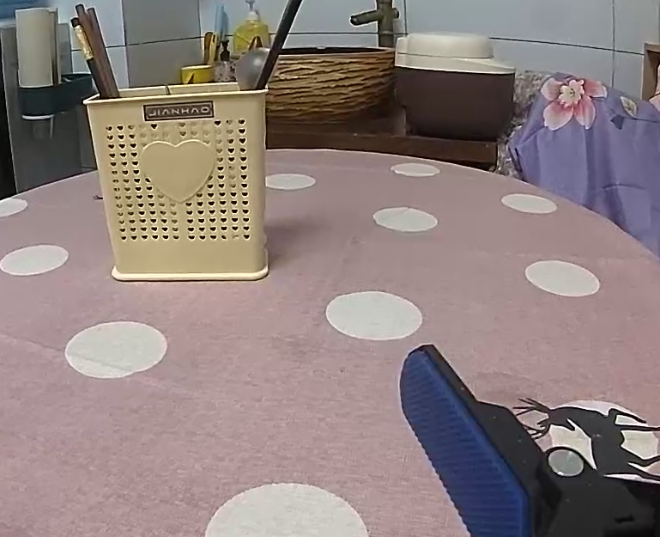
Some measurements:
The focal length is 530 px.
Seen from the camera, pixel (284, 307) lies at a depth of 15.7 inches.
The distance from the camera to pixel (632, 116) is 33.5 inches.
Measured from the camera, pixel (401, 531) is 8.6 inches away.
The range from the camera to pixel (240, 398) is 11.8 inches.
From the lens, pixel (427, 527) is about 8.7 inches away.
Pixel (75, 389) sits 11.4 inches from the camera.
The camera sees pixel (610, 190) at a depth of 33.0 inches.
